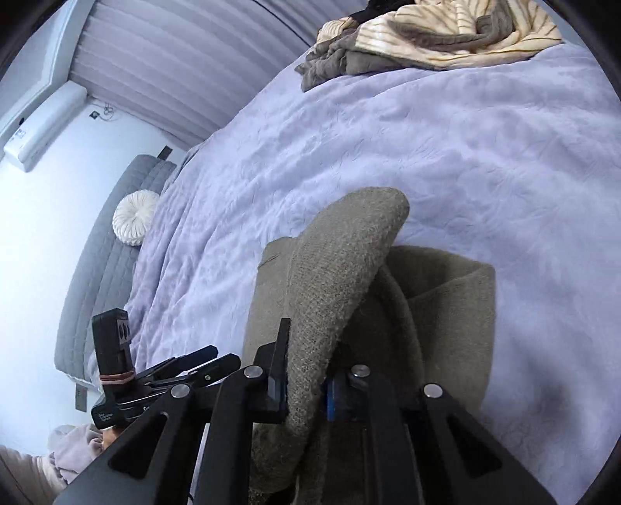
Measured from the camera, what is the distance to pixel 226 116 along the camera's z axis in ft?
4.675

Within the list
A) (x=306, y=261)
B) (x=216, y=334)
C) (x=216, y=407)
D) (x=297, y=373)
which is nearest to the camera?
(x=216, y=407)

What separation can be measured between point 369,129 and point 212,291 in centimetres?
33.6

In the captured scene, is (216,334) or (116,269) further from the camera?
(116,269)

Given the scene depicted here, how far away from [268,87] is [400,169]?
101.3 cm

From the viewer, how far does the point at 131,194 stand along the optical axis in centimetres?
103.8

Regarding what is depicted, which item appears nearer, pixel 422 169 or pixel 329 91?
pixel 422 169

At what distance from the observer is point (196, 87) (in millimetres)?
1181

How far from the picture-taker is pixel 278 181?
13.88 inches

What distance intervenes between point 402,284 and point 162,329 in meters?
0.617

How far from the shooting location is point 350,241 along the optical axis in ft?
0.317

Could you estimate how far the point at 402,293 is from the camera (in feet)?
0.461

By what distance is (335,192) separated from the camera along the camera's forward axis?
0.238m

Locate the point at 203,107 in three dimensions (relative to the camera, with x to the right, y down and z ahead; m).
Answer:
(-0.742, -1.114, 1.349)

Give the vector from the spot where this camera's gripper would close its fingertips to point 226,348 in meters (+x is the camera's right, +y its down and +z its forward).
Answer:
(-0.103, 0.074, 0.153)

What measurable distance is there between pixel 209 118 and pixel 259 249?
66.13 inches

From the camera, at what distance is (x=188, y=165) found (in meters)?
1.117

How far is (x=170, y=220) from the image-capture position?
885 millimetres

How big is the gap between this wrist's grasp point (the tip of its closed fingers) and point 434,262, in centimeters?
9.1

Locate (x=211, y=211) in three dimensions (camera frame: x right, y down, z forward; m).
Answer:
(-0.236, -0.126, 0.554)

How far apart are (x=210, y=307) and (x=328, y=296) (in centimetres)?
32.3

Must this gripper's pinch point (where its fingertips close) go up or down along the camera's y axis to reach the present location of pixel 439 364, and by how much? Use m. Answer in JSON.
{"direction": "down", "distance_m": 0.021}

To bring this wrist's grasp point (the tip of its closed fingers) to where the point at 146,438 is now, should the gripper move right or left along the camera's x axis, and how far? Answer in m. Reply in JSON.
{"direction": "left", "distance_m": 0.048}

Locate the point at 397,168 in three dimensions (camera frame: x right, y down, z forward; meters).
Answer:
(0.080, -0.082, 0.189)

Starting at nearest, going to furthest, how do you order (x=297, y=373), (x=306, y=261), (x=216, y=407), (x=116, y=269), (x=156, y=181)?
(x=216, y=407) → (x=297, y=373) → (x=306, y=261) → (x=116, y=269) → (x=156, y=181)

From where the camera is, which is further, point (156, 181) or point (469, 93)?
point (156, 181)

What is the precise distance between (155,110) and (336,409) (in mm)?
2134
